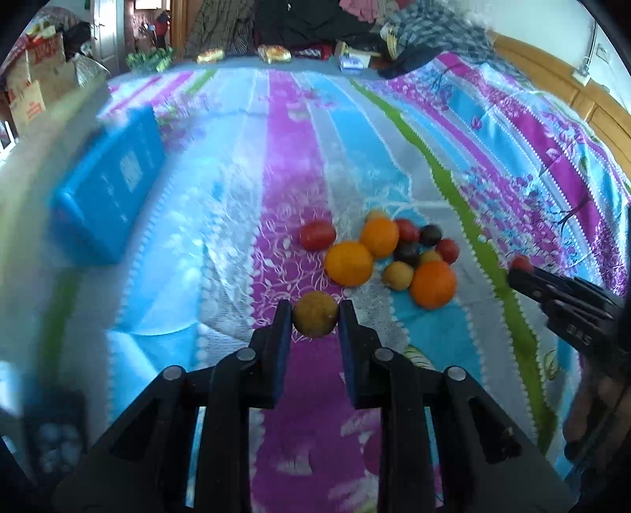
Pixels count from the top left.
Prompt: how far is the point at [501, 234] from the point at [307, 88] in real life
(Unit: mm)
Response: About 527 mm

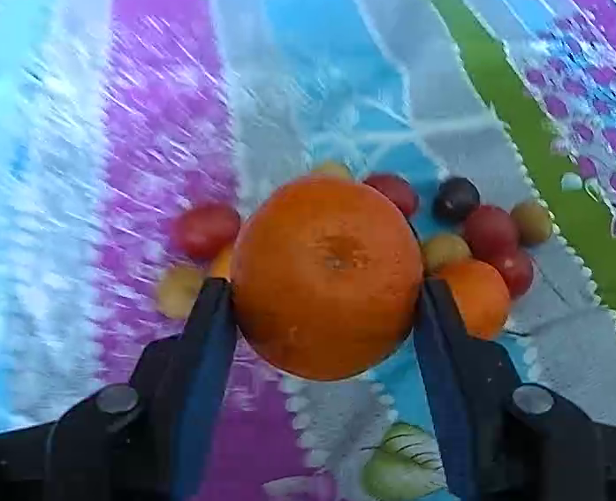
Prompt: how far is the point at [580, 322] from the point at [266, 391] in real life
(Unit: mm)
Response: About 160 mm

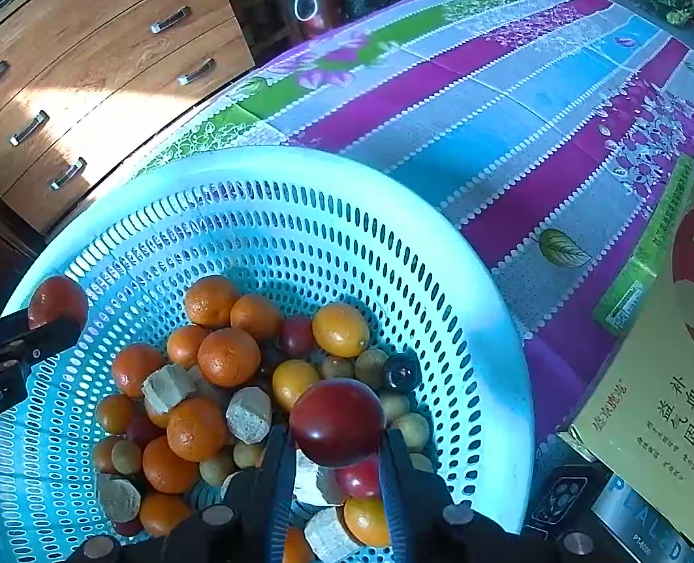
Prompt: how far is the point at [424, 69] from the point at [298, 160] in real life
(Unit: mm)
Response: About 312 mm

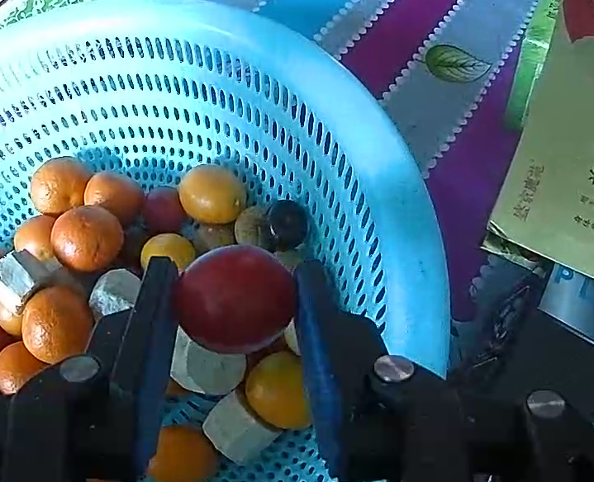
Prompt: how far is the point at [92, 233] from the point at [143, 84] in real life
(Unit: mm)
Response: About 92 mm

